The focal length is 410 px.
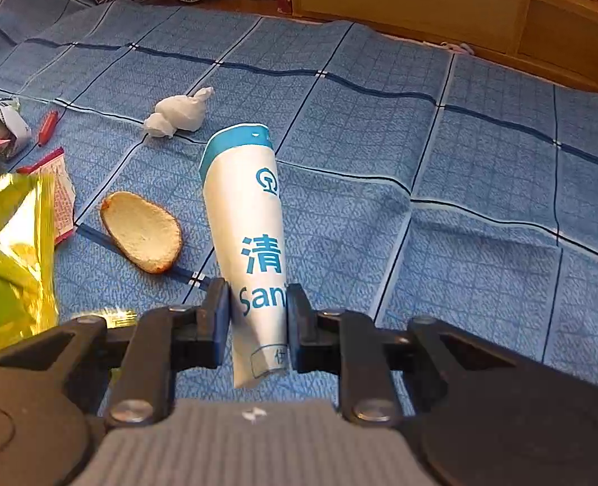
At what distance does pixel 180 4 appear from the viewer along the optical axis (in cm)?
45.5

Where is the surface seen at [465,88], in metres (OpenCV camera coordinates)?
(0.148, -0.128, 0.326)

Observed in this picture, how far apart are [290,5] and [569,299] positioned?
0.40m

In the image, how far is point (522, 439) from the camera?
5.0 cm

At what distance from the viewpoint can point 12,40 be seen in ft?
1.44

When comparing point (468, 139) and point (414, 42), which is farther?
point (414, 42)

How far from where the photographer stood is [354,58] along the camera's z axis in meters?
0.35

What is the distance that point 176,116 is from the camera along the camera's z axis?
0.961 ft

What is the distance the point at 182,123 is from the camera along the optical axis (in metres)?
0.30

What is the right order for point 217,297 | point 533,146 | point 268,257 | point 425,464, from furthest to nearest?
1. point 533,146
2. point 268,257
3. point 217,297
4. point 425,464

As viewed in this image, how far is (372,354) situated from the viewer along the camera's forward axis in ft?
0.26

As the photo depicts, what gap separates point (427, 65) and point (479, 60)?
0.06 meters

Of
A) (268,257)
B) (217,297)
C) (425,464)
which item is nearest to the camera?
(425,464)

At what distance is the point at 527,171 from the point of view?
0.899 ft

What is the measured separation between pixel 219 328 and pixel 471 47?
38.9 cm

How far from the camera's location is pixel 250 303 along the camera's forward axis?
13.0 cm

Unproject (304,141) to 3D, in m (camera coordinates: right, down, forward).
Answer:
(0.004, -0.073, 0.295)

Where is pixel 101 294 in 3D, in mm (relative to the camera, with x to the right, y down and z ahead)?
(-120, 35, 237)

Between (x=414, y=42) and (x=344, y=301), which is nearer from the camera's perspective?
(x=344, y=301)

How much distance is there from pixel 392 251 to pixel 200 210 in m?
0.12

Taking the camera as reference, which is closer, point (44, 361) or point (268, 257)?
point (44, 361)

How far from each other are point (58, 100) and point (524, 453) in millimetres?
430

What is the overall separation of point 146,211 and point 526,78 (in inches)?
13.92
